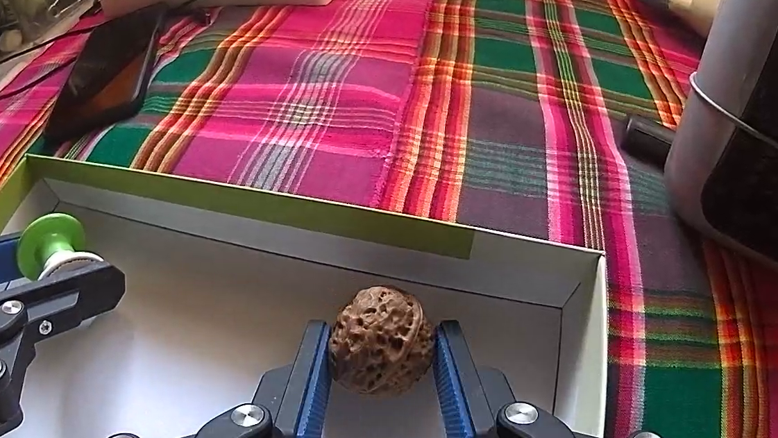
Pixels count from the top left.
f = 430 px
To stop the brown wrinkled walnut from being pushed sideways into the spool, which side of the brown wrinkled walnut should a stopper go on, right or left, as the camera sees it? -> Left
Which of the spool or the brown wrinkled walnut would a wiper moving downward from the image's top border reach sooner? -> The spool
If someone pokes the left side of the spool from the camera's perspective, does it slide closer or farther with respect to the brown wrinkled walnut? -> Closer
